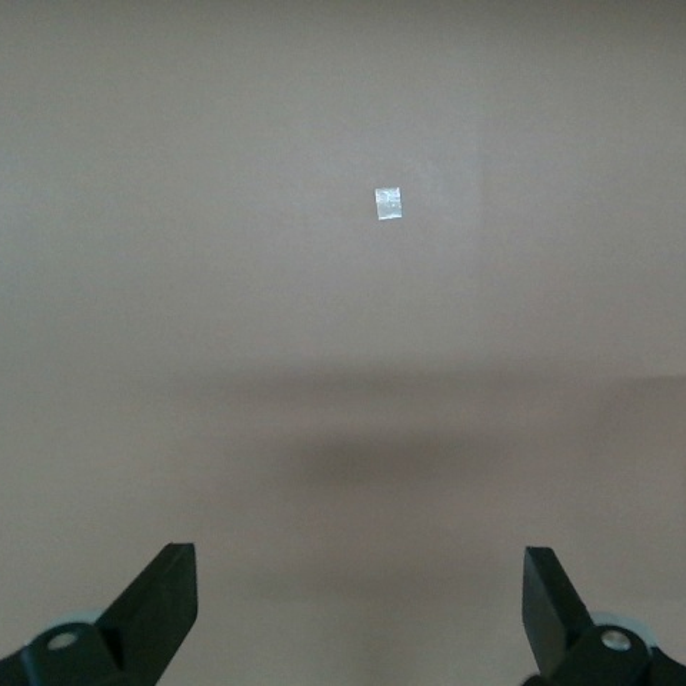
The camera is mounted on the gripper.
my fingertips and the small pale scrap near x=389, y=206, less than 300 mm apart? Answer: No.
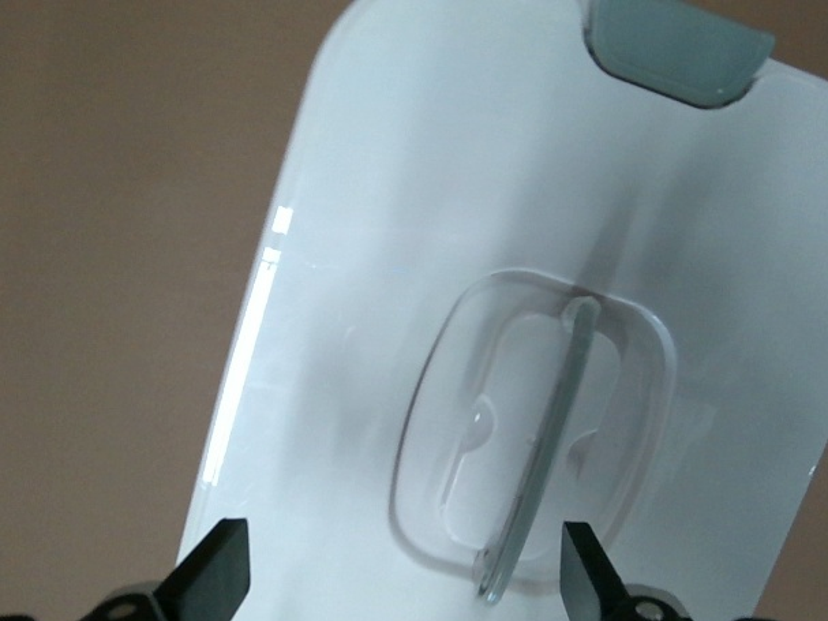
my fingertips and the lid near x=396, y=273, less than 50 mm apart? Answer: No.
